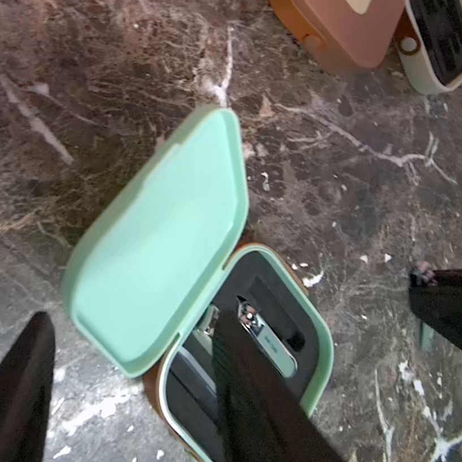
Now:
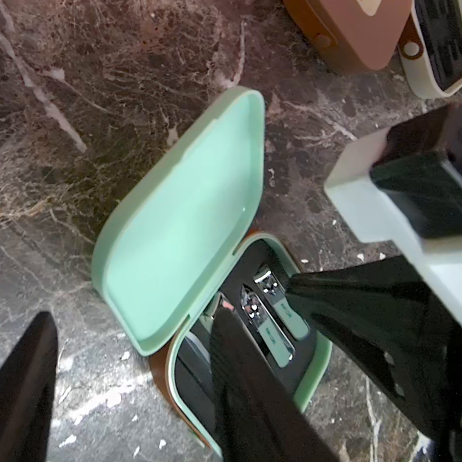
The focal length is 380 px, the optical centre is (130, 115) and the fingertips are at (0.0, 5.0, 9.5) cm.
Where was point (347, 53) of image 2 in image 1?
[338, 53]
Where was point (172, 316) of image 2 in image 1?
[162, 326]
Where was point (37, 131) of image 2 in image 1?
[22, 145]
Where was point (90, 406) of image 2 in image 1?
[84, 417]
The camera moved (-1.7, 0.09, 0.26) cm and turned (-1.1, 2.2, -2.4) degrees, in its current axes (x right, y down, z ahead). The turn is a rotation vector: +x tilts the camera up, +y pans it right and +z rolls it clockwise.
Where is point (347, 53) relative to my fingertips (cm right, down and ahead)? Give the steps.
Same point in image 1: (338, 53)
Lens distortion: small
Without the rotation = (338, 53) rotated by (1.1, -2.2, 2.4) degrees = (323, 55)
Parallax in x = 323 - 347 = -24 px
Pixels from centre = 323 - 130 = 193 px
Depth = (focal length * move right - pixels from centre * move ahead) / parallax = (380 * (-1.7) - 193 * 0.26) / (-24) = (-646 - 50.18) / (-24) = -696.18 / (-24) = 29.0 cm
Right of the camera ≈ 16.6 cm
Down from the camera ≈ -4.5 cm
Offset = (right, down, depth) - fingertips = (16.6, -4.5, 29.0) - (0.0, 5.0, 9.5) = (16.6, -9.5, 19.5) cm
Between the fingers? no
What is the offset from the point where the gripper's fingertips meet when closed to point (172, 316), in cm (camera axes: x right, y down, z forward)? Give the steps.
Same point in image 1: (162, 326)
Lens distortion: small
Without the rotation = (162, 326) rotated by (1.1, -2.2, 2.4) degrees = (139, 317)
Parallax in x = 139 - 172 = -33 px
Pixels from centre = 139 - 130 = 9 px
Depth = (focal length * move right - pixels from centre * move ahead) / parallax = (380 * (-1.7) - 9 * 0.26) / (-33) = (-646 - 2.34) / (-33) = -648.34 / (-33) = 19.6 cm
Right of the camera ≈ 2.1 cm
Down from the camera ≈ 9.7 cm
Offset = (right, down, depth) - fingertips = (2.1, 9.7, 19.6) - (0.0, 5.0, 9.5) = (2.1, 4.7, 10.1) cm
Between the fingers? no
